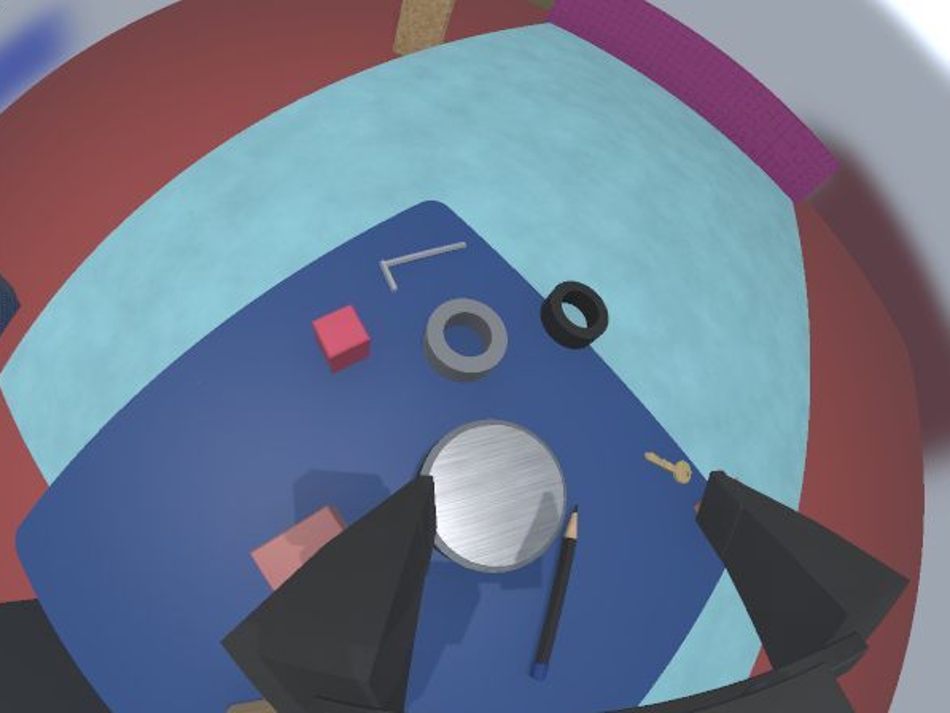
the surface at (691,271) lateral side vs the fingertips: right
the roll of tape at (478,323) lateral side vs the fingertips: left
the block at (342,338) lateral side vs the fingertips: left
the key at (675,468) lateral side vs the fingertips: right
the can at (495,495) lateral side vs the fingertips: left
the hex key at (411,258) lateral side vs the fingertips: left
